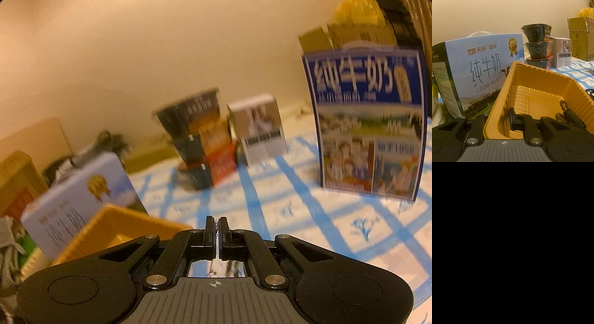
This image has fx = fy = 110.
Query: Which of the two, the orange plastic tray at (536, 84) or the point at (498, 26), is further from the camera? Format: JSON
Result: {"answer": "point at (498, 26)"}
Query: Which of the two, the point at (542, 94) or the light blue milk carton at (478, 72), is further from the camera? Format: JSON
Result: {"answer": "point at (542, 94)"}
Query: Which of the two, the cardboard box at (581, 39) or the small white box at (562, 52), is further from the camera? Format: JSON
Result: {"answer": "cardboard box"}
Query: Which of the two, the point at (592, 97) or the point at (519, 4), is further from the camera? Format: JSON
Result: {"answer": "point at (519, 4)"}
Query: Which of the two, the point at (549, 2) or the point at (551, 84), is further from the camera? Format: JSON
Result: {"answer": "point at (549, 2)"}
Query: Depth estimate for the point at (581, 27), please. Use m. Format: JSON
Result: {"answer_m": 0.735}
